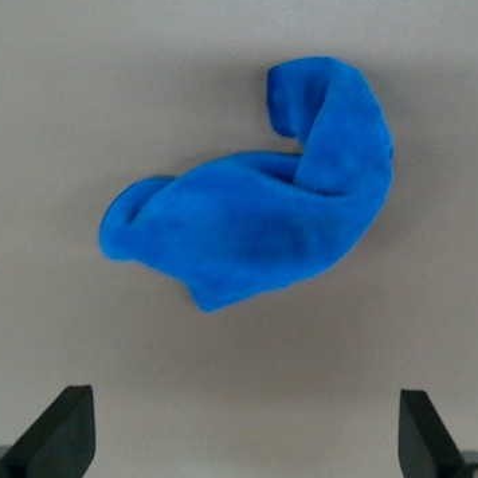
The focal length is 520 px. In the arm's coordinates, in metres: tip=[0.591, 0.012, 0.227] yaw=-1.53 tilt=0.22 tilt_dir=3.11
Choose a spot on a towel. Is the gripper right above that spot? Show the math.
Towel: at (250, 223)
Spot straight below the gripper: (270, 206)
Gap right in the image ≈ -0.014 m
Gap up in the image ≈ -0.012 m
Image right, in the arm's axes = (cos(yaw), sin(yaw)) = (cos(-1.53), sin(-1.53)) = (0.041, -0.999)
Image up, in the arm's axes = (-sin(yaw), cos(yaw)) = (0.999, 0.041)
Move = gap right * image right + gap up * image up = -0.014 * (0.041, -0.999) + (-0.012) * (0.999, 0.041) = (-0.013, 0.013) m
New position = tip + move = (0.591, 0.012) + (-0.013, 0.013) = (0.578, 0.025) m
Length of the move = sqrt((-0.013)^2 + 0.013^2) = 0.018 m
Lined up (within 0.02 m)? 0.018 < 0.02, so yes
